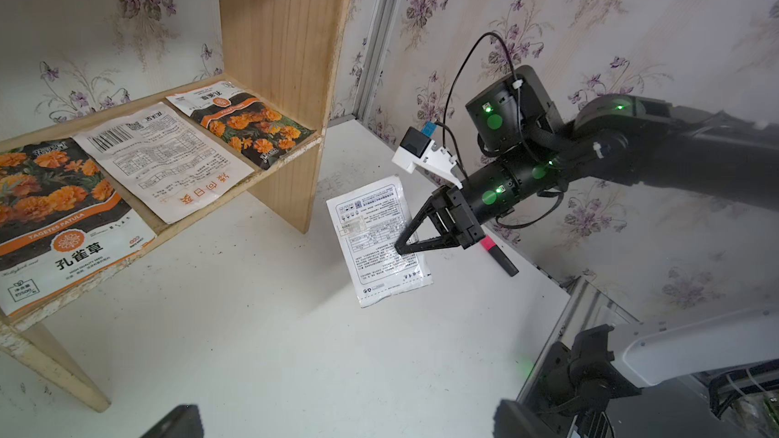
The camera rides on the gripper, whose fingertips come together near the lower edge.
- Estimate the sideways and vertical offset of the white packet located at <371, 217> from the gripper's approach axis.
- Move the gripper 3.0 centimeters to the right and 6.9 centimeters down.
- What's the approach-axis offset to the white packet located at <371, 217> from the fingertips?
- 31.9 centimeters from the fingertips.
